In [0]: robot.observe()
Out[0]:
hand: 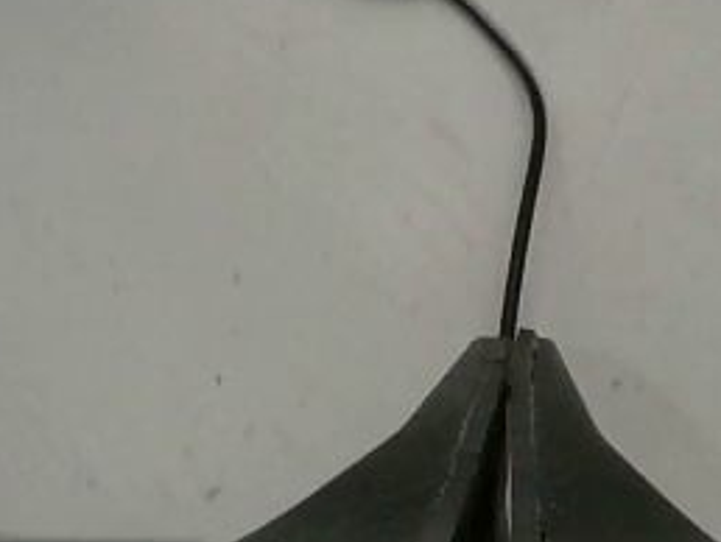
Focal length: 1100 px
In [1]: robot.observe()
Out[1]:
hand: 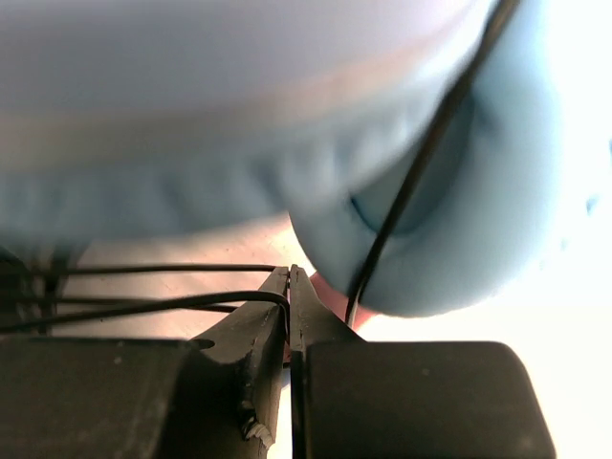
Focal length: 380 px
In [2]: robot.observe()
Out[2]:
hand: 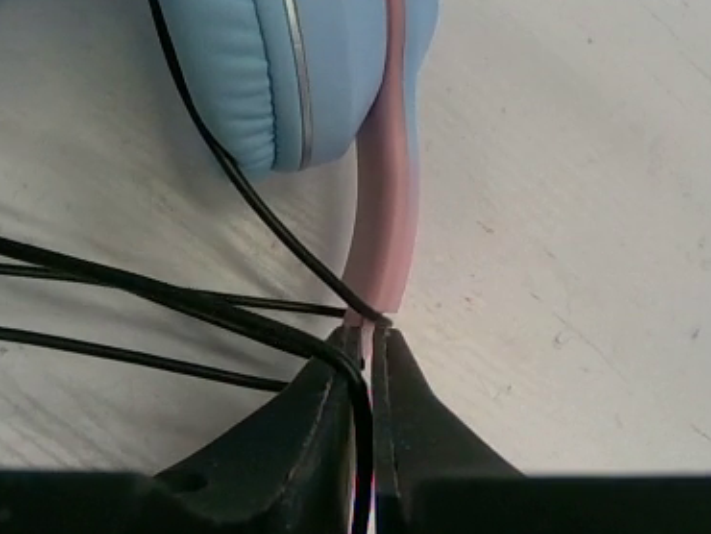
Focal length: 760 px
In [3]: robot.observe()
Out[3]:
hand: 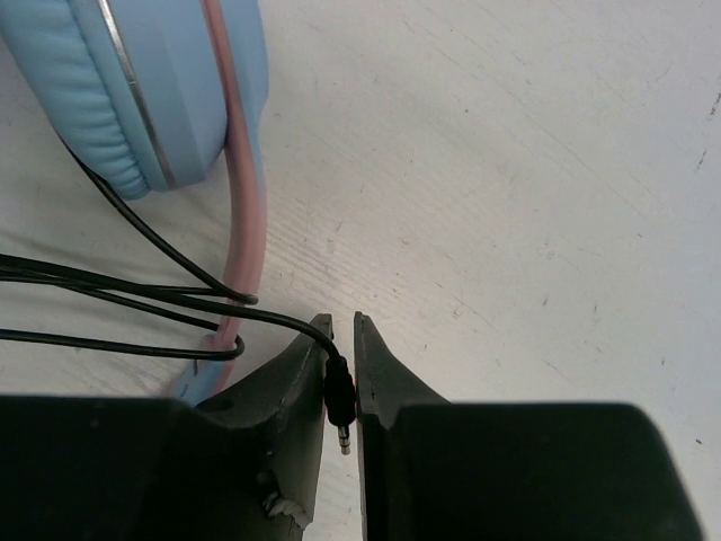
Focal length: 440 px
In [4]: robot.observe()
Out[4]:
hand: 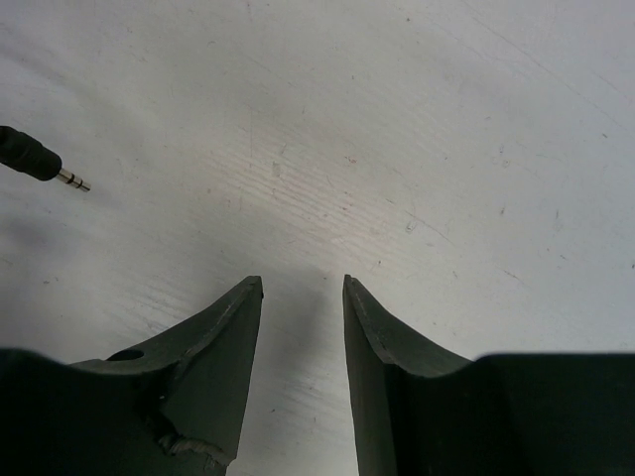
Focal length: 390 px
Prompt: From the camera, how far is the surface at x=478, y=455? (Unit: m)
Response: 0.039

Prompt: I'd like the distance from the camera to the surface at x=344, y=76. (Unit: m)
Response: 0.167

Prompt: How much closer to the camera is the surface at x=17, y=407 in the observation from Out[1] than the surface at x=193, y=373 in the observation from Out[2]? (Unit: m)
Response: 0.167

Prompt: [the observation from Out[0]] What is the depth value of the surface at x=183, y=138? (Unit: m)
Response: 0.235

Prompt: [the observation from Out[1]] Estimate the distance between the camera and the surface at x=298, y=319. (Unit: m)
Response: 0.092

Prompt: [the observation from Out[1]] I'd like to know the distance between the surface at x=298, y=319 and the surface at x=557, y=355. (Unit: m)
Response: 0.191

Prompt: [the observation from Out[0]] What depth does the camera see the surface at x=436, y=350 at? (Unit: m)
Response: 0.196

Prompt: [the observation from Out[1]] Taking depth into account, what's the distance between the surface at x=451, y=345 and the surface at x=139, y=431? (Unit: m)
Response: 0.028

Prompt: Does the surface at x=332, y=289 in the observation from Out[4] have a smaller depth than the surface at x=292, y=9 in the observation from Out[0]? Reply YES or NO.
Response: YES.

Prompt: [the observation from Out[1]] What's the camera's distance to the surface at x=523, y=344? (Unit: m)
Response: 0.207

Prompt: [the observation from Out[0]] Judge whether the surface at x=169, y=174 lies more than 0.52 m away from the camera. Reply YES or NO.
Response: NO.

